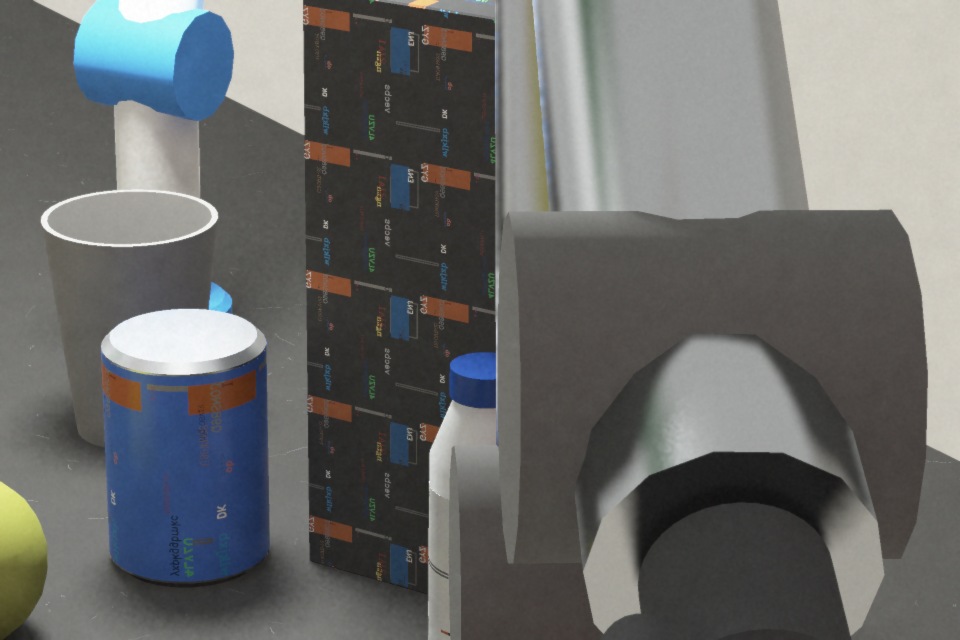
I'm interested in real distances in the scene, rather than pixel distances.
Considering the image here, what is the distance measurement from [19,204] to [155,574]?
1.839 feet

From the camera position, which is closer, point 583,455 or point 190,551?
point 583,455

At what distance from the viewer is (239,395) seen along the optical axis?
1.143 m

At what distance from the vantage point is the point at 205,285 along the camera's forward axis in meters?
1.296

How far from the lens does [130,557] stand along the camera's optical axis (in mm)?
1168

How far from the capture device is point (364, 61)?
1092mm

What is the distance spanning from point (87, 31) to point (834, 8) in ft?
14.810

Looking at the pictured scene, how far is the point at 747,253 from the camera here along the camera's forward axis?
0.568m

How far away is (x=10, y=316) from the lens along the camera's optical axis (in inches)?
58.35

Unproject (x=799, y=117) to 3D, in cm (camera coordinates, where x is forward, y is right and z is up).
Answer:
(493.2, 61.1, 38.7)

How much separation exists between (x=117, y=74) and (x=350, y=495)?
30.3cm

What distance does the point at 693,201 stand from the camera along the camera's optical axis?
0.586 metres

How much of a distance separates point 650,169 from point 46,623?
612 millimetres

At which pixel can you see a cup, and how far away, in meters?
[122, 275], 1.263 meters

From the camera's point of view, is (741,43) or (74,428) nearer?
(741,43)

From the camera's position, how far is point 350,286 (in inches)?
44.59

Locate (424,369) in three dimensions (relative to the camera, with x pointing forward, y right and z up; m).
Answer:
(1.126, -0.024, -0.022)

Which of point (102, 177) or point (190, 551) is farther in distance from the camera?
point (102, 177)
